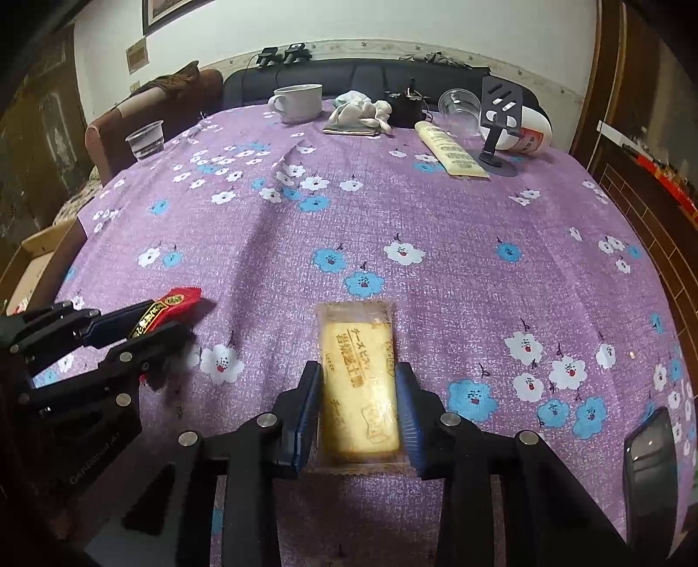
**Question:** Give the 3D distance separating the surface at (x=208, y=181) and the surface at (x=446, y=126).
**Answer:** 37 centimetres

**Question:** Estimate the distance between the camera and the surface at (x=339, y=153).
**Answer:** 28 centimetres

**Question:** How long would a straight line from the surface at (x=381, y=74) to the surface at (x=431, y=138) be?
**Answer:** 114 centimetres

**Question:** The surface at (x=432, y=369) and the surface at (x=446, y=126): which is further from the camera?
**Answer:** the surface at (x=446, y=126)

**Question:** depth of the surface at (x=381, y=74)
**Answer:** 97 centimetres

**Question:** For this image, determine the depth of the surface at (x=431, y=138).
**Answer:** 29 centimetres

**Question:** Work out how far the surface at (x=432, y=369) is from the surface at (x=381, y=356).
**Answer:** 3 centimetres

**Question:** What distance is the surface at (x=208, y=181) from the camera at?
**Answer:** 25 centimetres

